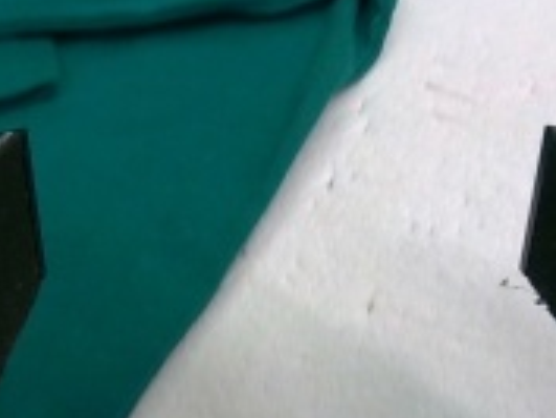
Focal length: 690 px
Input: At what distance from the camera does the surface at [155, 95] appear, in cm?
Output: About 17.3cm.
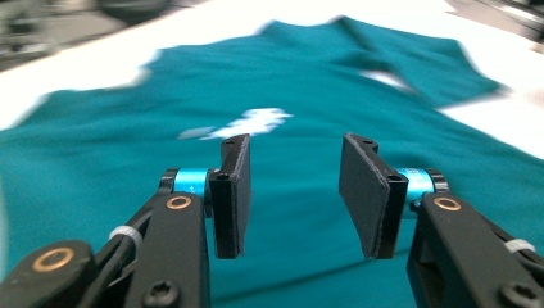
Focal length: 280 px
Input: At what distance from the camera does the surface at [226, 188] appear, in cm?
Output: About 7.7cm.
